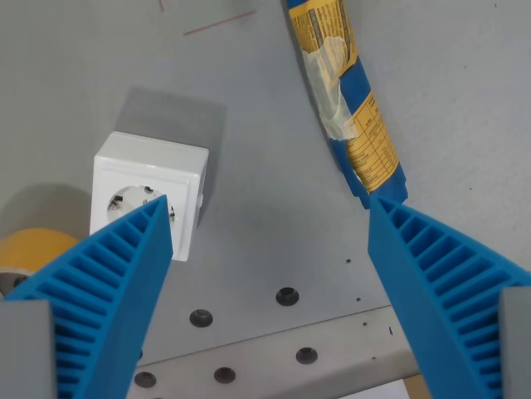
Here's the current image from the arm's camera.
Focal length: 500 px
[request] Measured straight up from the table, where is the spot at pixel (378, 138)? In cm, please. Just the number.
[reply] 2.5
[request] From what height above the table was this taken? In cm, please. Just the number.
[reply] 32.1
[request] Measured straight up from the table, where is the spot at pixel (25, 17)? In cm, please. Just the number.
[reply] 0.0
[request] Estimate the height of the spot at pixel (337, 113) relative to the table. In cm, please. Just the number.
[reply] 3.6
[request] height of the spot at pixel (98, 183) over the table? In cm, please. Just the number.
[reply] 4.6
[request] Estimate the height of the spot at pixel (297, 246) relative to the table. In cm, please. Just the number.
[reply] 0.0
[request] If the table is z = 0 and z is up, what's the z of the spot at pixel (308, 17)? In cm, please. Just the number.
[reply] 3.3
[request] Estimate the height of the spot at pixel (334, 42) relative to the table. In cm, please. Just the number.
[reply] 3.2
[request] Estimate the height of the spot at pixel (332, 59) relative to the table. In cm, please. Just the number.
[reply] 3.3
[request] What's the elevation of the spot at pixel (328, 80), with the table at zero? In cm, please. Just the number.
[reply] 3.5
